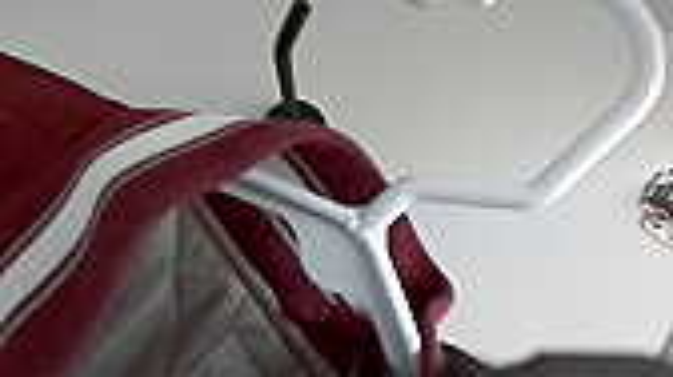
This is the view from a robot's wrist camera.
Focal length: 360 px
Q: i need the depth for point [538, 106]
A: 0.295 m.
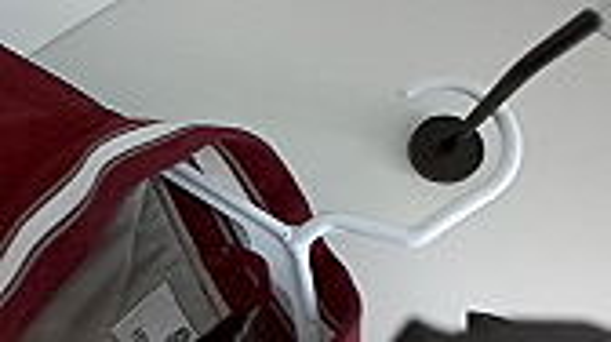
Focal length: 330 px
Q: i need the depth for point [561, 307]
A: 0.205 m.
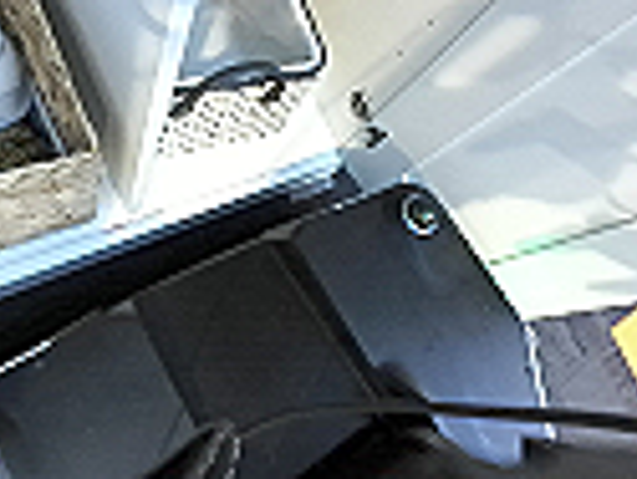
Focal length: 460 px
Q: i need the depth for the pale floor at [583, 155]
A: 0.532 m.
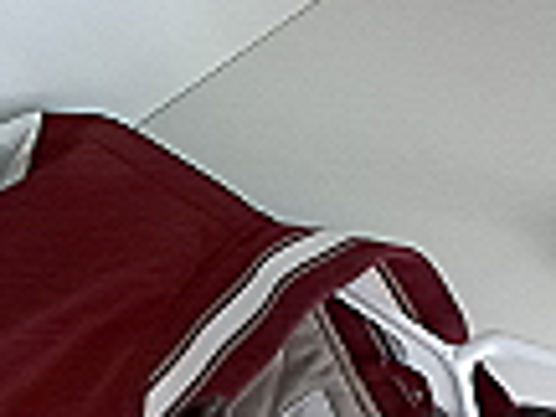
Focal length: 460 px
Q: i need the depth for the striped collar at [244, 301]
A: 0.209 m.
